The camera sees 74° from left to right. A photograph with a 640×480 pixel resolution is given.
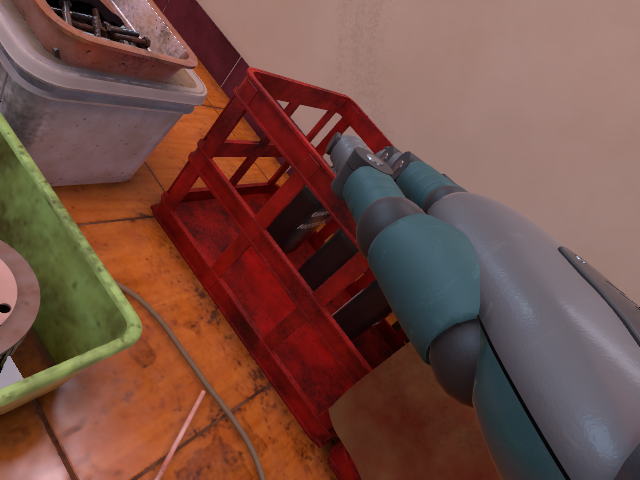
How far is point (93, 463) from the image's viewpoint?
396 mm

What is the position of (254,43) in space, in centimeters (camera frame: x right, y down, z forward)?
(-16.1, -48.3, 105.0)

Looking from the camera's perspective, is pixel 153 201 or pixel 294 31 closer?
pixel 153 201

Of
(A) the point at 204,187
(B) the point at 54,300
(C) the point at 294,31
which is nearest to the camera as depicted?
(B) the point at 54,300

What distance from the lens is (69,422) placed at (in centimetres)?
40.5

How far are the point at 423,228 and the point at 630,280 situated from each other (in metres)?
0.80

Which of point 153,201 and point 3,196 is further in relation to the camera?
point 153,201

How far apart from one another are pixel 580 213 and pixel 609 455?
0.81 metres

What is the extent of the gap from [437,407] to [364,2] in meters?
0.81

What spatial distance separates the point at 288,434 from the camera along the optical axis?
56.0 centimetres

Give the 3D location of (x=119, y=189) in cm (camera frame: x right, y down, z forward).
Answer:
(-30.2, -7.6, 64.3)

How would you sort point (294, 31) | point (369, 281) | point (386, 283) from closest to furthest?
point (386, 283), point (369, 281), point (294, 31)

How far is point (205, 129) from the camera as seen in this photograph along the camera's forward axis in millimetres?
928

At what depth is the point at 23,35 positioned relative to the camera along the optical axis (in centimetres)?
41.1

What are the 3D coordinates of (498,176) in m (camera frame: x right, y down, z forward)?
(0.339, -0.121, 0.812)

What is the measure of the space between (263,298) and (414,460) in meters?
0.32

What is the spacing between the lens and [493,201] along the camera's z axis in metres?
0.12

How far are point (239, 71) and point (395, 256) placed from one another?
108.3 centimetres

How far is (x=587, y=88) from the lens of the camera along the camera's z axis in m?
0.72

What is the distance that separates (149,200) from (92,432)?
361 mm

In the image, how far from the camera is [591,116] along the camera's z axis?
72.5 cm

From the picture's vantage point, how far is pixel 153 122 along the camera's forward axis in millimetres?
572

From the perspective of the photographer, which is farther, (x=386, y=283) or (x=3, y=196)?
(x=3, y=196)
